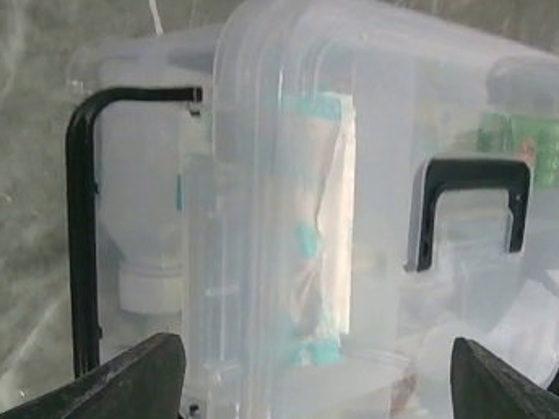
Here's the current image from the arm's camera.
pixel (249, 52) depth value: 17.6 cm
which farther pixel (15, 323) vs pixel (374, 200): pixel (15, 323)
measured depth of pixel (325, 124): 18.7 cm
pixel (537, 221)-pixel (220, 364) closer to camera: pixel (220, 364)
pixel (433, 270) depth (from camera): 23.1 cm
